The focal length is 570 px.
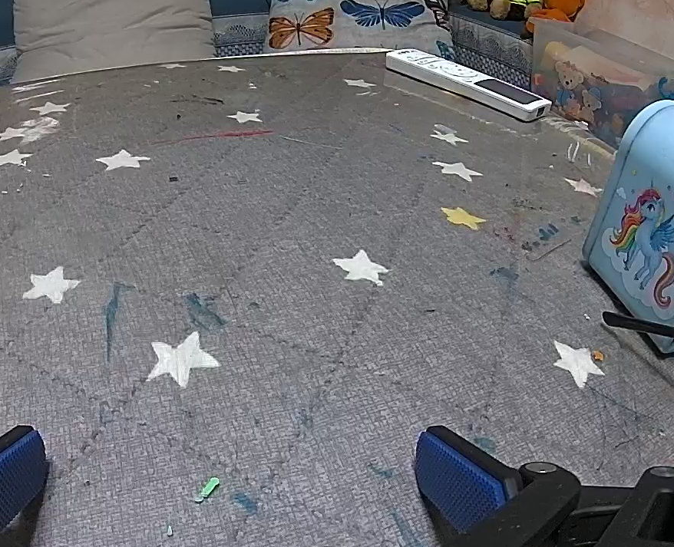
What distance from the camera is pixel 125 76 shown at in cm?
45.0

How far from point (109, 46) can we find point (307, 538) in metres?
1.590

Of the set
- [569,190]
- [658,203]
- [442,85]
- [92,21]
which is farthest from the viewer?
[92,21]

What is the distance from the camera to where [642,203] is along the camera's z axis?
0.215m

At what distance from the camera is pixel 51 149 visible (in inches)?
12.34

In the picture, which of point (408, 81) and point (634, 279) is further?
point (408, 81)

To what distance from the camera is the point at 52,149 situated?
31.1 cm

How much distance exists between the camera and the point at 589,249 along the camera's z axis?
10.08 inches

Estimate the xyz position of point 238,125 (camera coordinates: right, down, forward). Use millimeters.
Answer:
(-62, -97, 363)

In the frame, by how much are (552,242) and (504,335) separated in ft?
0.294

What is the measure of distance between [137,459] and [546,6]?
1919 millimetres

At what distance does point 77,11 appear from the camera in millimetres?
1399

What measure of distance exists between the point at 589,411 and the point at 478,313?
0.060 metres

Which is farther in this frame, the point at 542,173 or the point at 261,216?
the point at 542,173

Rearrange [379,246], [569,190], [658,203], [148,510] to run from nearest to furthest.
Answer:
[148,510] < [658,203] < [379,246] < [569,190]

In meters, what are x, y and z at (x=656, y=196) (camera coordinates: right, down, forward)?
(0.131, -0.032, 0.207)

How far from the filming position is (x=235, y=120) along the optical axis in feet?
1.211

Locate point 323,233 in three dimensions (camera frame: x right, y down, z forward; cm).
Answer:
(-0.6, -1.8, 26.0)

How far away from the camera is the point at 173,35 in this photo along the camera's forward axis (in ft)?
4.931

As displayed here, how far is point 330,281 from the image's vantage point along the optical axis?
0.229 m

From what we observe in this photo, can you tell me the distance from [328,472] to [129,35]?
5.213ft

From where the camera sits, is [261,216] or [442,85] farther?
[442,85]

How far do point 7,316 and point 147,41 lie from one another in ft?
4.914
